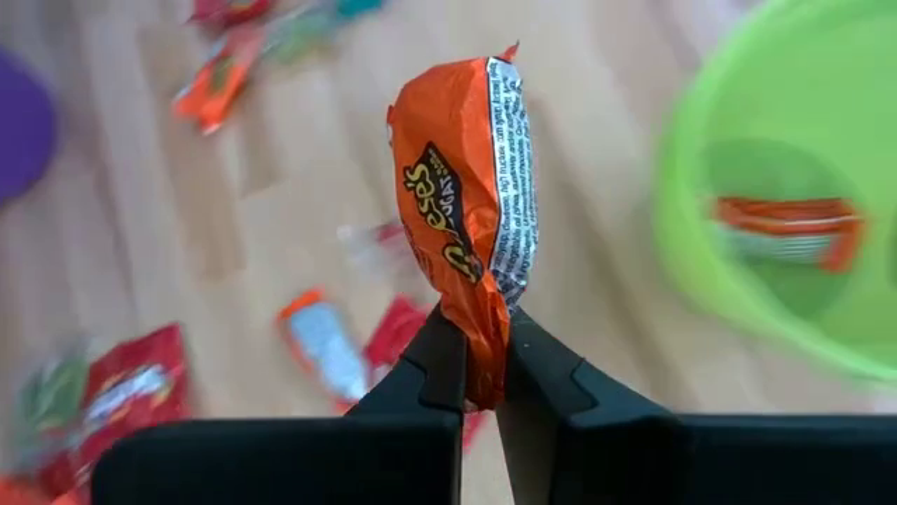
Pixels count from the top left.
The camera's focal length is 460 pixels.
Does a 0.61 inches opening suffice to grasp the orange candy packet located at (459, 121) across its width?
No
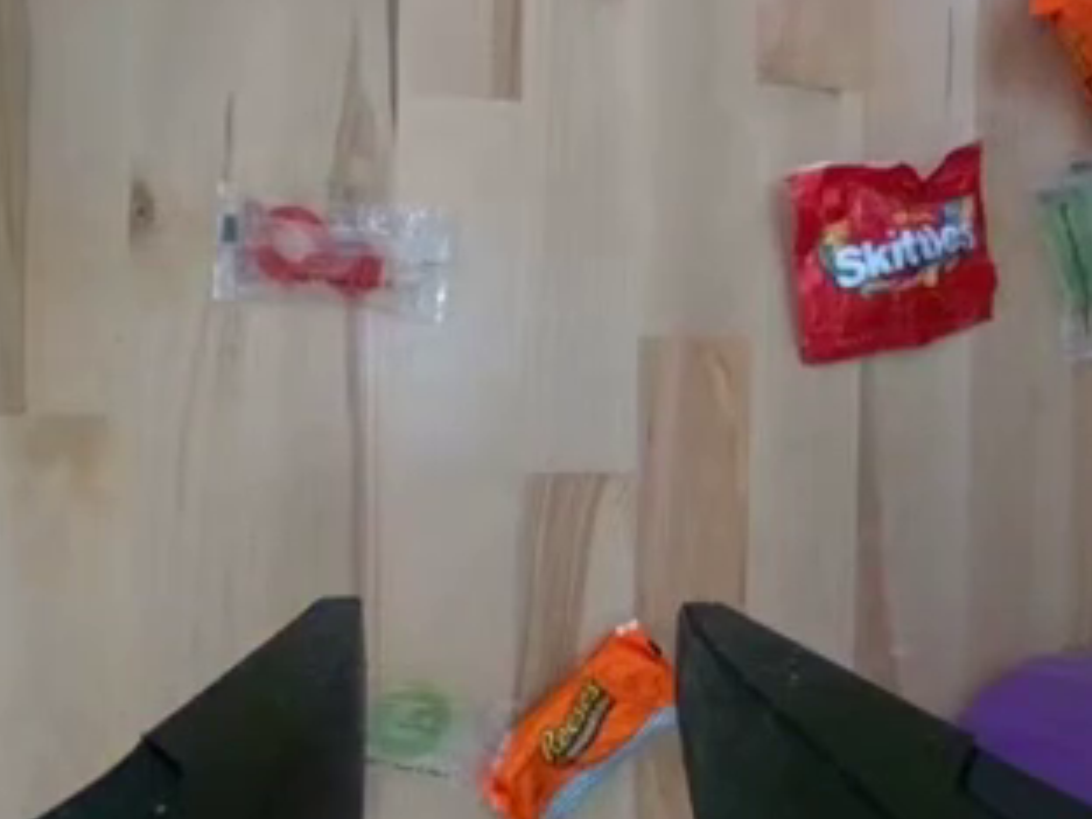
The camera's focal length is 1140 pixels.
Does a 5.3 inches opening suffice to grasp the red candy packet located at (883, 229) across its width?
Yes
